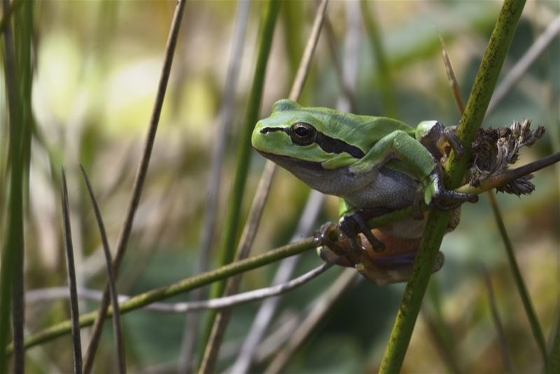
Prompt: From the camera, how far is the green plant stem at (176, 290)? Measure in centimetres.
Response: 22.4 cm.

